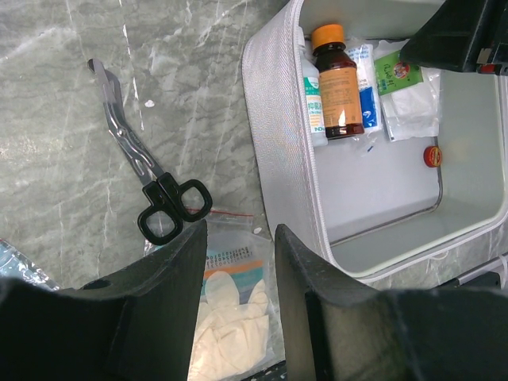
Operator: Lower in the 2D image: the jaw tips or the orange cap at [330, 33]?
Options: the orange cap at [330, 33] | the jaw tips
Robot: the jaw tips
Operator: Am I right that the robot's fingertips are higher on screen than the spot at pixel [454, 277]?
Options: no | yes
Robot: yes
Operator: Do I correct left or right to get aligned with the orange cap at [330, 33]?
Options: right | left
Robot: right
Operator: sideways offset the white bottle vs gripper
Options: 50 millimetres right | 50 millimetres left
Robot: 50 millimetres right
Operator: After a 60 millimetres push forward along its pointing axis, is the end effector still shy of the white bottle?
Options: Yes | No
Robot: Yes
